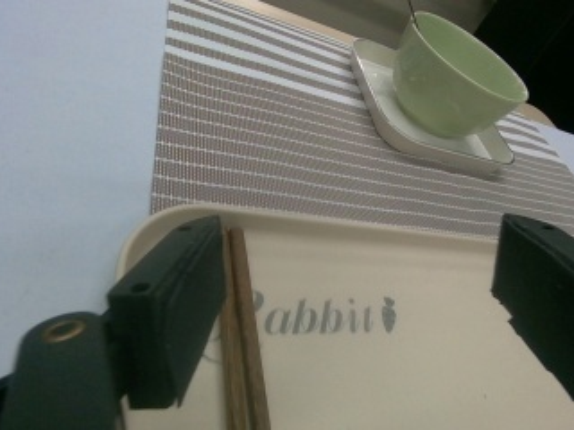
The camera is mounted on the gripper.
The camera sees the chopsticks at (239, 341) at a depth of 6 inches.
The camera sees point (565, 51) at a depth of 47 inches.
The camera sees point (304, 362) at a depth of 6 inches.
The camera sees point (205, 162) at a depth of 9 inches.
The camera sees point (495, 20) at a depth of 47 inches.
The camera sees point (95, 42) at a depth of 10 inches.
